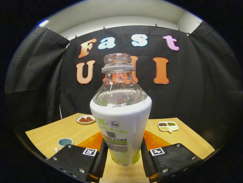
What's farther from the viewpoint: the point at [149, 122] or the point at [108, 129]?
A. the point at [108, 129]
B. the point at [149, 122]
B
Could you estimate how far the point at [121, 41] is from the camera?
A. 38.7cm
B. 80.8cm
B
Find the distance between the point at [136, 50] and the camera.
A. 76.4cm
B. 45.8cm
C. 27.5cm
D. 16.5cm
A
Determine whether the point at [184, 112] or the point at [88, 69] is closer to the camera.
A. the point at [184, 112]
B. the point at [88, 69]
A
